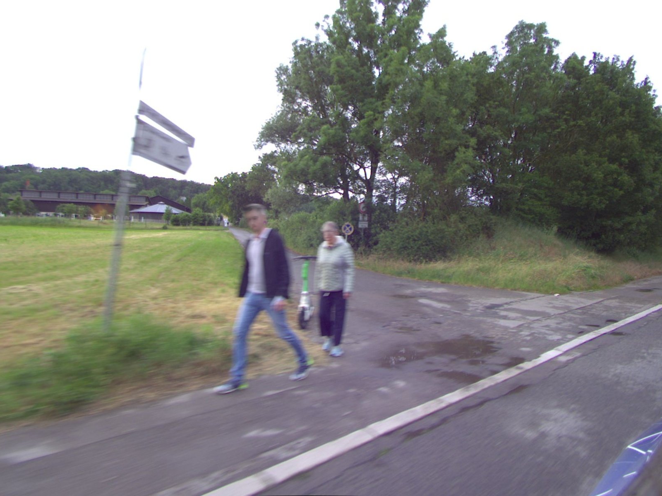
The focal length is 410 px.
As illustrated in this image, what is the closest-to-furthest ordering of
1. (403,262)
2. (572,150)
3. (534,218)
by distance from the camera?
(403,262) → (534,218) → (572,150)

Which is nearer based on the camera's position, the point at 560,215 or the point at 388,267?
the point at 388,267

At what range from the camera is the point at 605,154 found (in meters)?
21.1

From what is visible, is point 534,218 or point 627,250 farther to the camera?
point 627,250

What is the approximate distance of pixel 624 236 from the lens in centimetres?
1993

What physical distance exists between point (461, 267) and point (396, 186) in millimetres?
10670

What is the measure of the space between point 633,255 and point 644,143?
6.42m

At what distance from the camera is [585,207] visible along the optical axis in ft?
65.4

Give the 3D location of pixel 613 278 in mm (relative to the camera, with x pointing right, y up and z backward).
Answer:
(9885, -1020, -14940)

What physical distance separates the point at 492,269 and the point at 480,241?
9.99ft

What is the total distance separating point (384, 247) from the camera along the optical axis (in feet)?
57.2

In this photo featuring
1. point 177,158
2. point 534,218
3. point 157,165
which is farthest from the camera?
point 534,218

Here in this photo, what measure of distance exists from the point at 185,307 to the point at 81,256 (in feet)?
40.9

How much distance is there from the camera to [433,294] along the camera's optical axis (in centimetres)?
1069

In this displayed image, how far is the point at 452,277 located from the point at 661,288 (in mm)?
7009

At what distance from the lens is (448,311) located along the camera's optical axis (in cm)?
855

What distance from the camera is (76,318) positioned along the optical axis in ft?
20.5

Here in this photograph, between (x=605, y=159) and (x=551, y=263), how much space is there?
8.17 metres

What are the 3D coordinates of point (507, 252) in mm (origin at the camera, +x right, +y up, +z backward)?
(6678, -163, -15905)

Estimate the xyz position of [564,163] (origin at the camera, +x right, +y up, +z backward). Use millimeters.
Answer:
(10921, 3806, -19815)

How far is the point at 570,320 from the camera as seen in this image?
26.1 ft

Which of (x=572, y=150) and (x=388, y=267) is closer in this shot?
(x=388, y=267)

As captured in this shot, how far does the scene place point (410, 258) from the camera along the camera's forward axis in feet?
53.6
